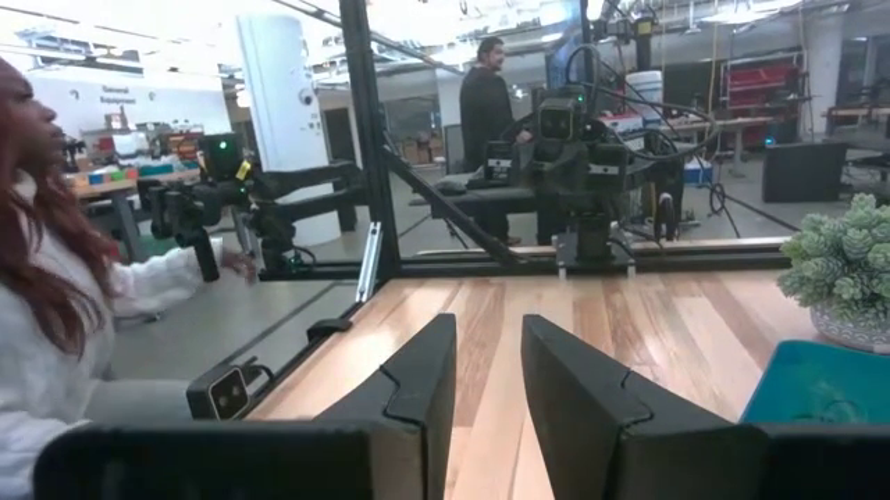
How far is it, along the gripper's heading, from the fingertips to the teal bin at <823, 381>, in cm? About 18.6 cm.
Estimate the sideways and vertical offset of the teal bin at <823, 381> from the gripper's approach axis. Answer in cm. Right 27.4 cm and down 15.3 cm.
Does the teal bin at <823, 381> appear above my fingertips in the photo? No.
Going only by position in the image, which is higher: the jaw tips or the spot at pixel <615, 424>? The jaw tips.
